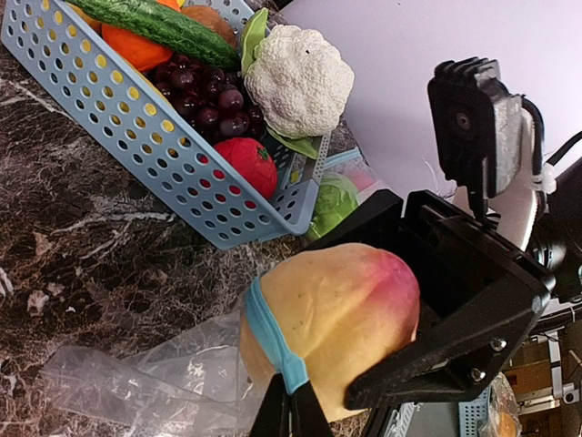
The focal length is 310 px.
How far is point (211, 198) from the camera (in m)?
0.212
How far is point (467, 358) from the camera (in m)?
0.110
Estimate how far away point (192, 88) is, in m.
0.237
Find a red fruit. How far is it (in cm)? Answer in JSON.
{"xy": [245, 154], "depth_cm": 22.4}
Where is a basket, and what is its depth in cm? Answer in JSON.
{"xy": [85, 76], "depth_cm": 15.6}
